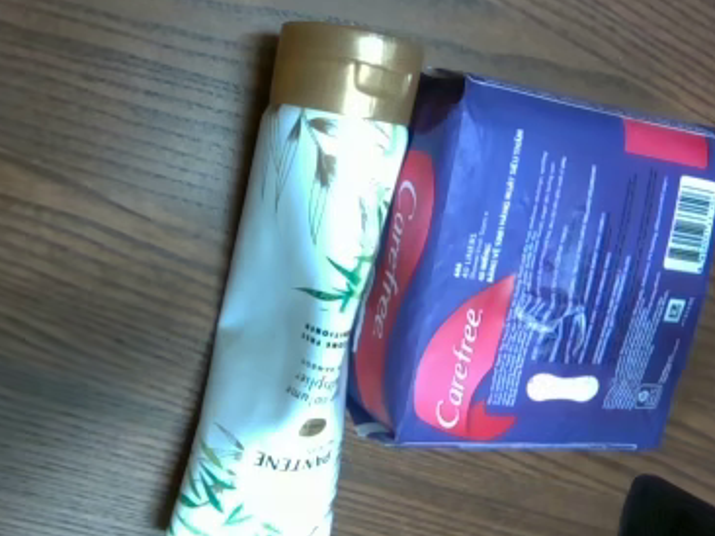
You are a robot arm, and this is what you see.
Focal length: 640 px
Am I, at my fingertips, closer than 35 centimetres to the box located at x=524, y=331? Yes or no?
yes
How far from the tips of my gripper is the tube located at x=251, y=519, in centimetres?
14.4
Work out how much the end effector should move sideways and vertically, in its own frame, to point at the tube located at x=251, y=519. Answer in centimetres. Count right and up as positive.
-0.9, -10.4
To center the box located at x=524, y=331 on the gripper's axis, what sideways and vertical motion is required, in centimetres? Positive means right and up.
8.2, -3.4
